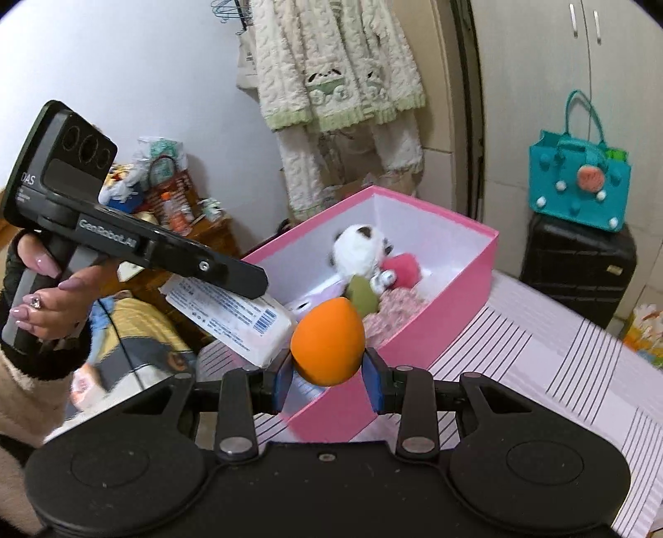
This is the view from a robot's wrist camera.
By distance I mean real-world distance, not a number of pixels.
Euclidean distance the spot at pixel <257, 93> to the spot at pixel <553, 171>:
51.0 inches
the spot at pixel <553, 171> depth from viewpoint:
23.3 inches
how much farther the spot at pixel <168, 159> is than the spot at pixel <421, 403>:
38.3 inches
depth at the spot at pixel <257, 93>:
49.2 inches
